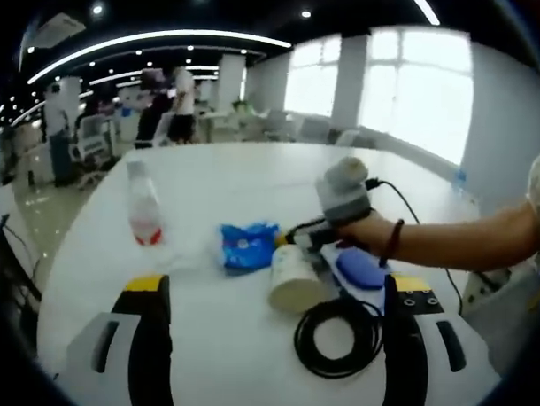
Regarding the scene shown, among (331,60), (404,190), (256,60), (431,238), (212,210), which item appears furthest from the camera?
(256,60)

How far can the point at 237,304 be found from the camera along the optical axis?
22.5 centimetres

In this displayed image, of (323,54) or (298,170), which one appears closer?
(298,170)

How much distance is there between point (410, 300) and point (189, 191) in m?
0.516

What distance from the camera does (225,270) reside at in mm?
274

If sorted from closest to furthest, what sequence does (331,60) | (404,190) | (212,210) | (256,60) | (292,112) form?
(212,210) < (404,190) < (331,60) < (292,112) < (256,60)

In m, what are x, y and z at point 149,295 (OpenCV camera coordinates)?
(-0.061, 0.047, 0.072)

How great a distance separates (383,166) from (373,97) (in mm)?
1916

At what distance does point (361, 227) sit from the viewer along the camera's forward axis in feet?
0.733

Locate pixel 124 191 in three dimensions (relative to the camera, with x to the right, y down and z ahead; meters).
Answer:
(-0.428, -0.028, 0.430)

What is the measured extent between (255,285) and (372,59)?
128.44 inches

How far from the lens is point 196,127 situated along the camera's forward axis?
2340mm

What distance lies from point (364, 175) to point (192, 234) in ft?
1.012

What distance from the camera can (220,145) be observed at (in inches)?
37.89

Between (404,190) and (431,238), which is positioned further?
(404,190)

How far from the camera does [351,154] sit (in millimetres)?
1179

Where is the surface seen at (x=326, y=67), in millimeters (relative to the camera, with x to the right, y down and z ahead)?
(1068, -2600, 2826)

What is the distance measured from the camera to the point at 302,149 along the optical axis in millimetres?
1077

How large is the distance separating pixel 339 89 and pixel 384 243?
10.924 ft

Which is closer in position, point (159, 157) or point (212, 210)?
point (212, 210)

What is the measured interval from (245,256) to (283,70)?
5141mm

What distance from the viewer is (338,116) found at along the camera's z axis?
282.7cm

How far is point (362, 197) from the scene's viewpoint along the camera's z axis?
0.709 ft
